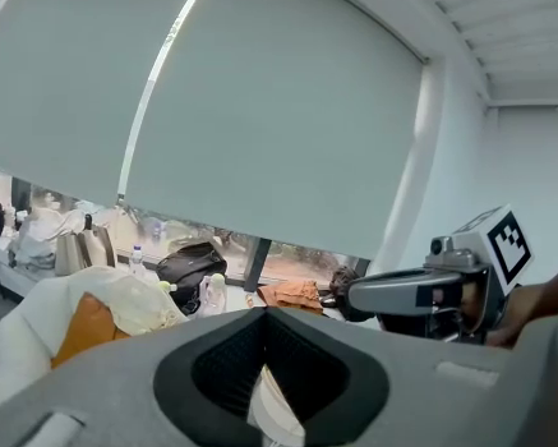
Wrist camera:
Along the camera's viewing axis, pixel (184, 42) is 27.3 inches out.
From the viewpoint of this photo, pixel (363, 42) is 38.1 inches away.
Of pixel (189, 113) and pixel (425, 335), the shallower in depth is pixel (425, 335).
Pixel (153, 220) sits 51.2 inches from the camera.
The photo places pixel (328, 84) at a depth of 38.9 inches.
